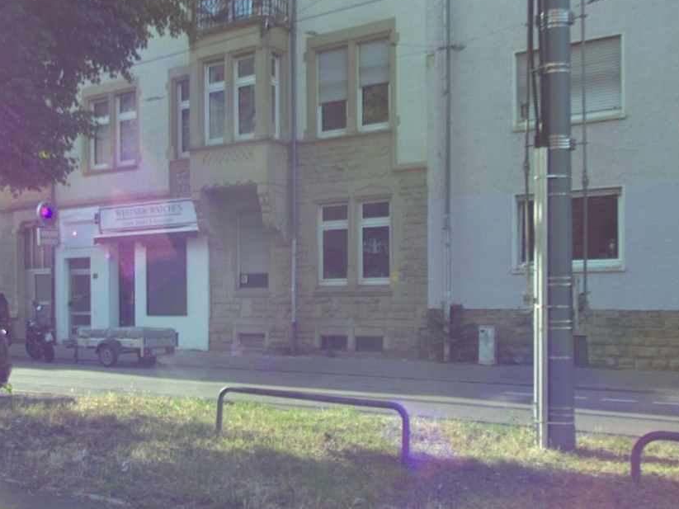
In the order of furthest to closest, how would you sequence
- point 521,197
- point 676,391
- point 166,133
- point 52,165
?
1. point 166,133
2. point 521,197
3. point 676,391
4. point 52,165

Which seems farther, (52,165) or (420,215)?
(420,215)

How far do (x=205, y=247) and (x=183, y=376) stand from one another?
6.06m

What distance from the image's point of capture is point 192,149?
67.8 ft

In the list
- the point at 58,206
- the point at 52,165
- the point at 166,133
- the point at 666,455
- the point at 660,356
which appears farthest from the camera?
the point at 58,206

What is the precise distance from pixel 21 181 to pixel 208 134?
11.8 meters

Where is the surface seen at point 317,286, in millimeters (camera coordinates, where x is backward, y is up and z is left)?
(-20310, -752, 565)

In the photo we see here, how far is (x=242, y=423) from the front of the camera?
824 cm

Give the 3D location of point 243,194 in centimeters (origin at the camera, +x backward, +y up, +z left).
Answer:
(-2124, 153, 246)

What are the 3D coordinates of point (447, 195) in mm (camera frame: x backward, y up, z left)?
(-18711, 1221, -2237)

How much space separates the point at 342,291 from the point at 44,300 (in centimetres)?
1122

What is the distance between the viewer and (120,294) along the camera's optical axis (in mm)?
23552

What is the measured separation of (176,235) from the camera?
21.7 m

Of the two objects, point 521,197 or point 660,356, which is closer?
point 660,356

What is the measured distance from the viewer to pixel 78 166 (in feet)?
35.2

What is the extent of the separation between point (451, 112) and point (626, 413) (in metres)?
9.13

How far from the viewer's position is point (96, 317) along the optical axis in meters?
23.5

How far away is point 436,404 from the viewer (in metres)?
11.8

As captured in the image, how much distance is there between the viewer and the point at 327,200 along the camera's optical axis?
20237mm

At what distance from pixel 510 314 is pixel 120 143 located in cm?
1220

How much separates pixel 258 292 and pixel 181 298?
97.4 inches

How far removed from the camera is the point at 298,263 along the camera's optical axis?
20435 millimetres

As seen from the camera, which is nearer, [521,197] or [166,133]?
[521,197]
